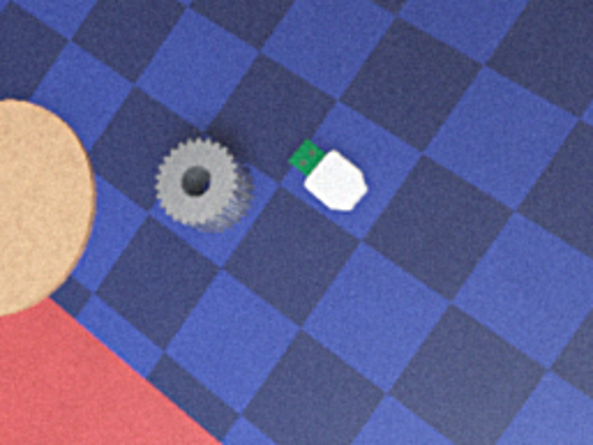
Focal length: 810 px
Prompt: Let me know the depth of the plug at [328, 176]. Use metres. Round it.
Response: 0.32 metres

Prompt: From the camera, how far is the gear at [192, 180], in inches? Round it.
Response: 13 inches

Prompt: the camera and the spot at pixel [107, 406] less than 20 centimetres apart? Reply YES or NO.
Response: NO

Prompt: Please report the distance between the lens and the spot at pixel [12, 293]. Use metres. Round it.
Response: 0.36 metres

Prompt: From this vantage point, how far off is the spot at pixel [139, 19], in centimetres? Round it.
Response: 37 centimetres

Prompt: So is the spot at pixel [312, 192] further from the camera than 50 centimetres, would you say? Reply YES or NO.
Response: NO

